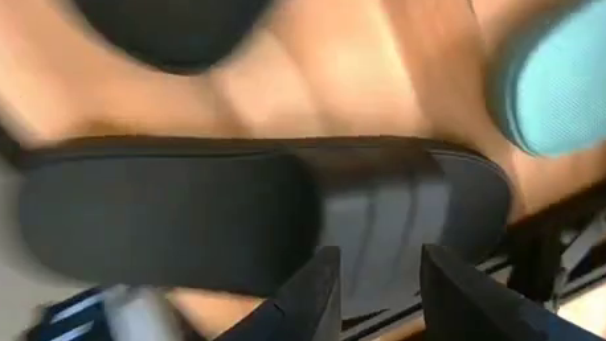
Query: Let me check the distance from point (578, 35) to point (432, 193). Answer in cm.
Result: It's about 11.3 centimeters.
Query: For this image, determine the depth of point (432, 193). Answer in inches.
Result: It's roughly 8.3 inches from the lens.
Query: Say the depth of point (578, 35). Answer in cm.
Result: Roughly 21.2 centimeters.
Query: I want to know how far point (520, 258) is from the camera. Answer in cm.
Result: Around 26.8 centimeters.
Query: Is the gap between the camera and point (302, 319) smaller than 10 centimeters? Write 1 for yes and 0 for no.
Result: 1
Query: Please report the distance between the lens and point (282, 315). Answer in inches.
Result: Depth: 2.7 inches.
